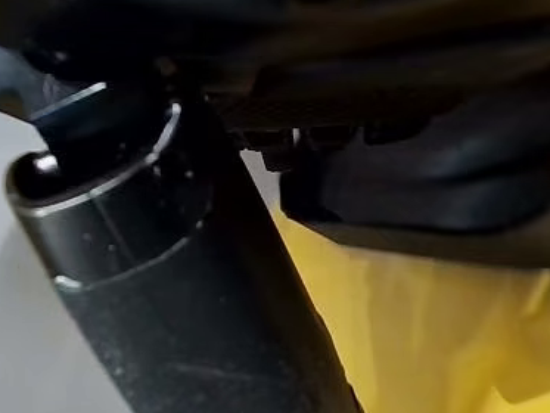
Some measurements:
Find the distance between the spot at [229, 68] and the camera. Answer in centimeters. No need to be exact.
6
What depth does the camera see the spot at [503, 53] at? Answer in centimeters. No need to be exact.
6
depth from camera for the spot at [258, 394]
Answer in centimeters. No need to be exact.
6
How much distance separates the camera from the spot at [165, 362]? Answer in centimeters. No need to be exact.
6
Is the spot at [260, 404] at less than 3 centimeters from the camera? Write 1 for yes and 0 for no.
0
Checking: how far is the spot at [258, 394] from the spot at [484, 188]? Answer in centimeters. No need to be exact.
9
